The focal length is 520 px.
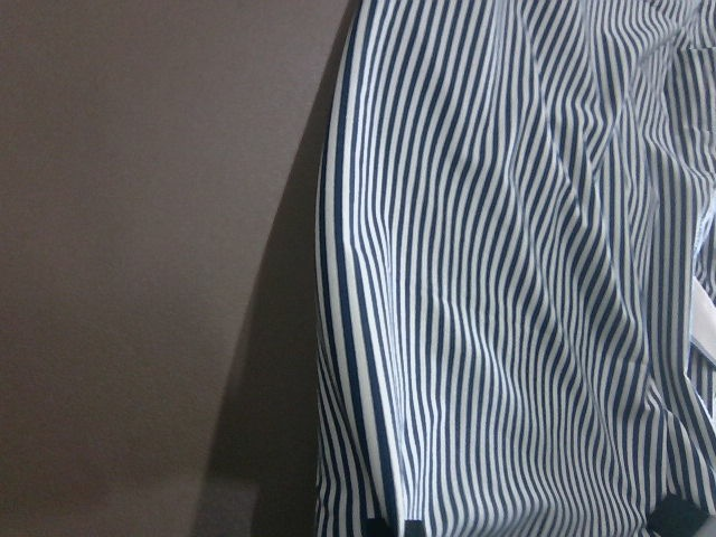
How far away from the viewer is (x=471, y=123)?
0.233 m

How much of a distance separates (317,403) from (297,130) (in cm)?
10.5

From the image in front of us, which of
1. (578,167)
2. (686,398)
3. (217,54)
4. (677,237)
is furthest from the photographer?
(677,237)

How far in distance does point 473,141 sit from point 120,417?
17.8 cm

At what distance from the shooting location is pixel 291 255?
0.642 feet

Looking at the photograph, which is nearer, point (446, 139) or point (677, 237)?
point (446, 139)

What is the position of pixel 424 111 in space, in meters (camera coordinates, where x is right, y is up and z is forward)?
(0.028, 0.069, 0.223)

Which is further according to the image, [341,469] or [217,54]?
[217,54]

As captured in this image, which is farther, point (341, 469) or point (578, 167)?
point (578, 167)

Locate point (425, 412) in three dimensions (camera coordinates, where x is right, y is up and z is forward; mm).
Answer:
(28, -59, 218)

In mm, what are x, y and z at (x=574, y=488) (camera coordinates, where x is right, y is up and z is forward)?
(107, -108, 258)

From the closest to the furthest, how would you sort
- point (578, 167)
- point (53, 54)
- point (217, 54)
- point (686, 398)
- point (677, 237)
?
point (53, 54)
point (217, 54)
point (578, 167)
point (686, 398)
point (677, 237)

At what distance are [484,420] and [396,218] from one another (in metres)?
0.099

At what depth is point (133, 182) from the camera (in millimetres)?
169

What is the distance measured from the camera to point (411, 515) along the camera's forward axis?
0.202 m

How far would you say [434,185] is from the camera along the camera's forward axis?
0.227 meters

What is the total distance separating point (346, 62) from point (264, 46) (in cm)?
3.3

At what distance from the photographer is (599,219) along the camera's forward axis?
0.275m

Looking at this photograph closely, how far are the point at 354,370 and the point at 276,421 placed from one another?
0.044 metres

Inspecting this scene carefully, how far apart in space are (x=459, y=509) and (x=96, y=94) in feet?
0.679

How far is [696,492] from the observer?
27.6 cm

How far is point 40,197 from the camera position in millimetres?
154

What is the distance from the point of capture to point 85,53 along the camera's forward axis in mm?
165
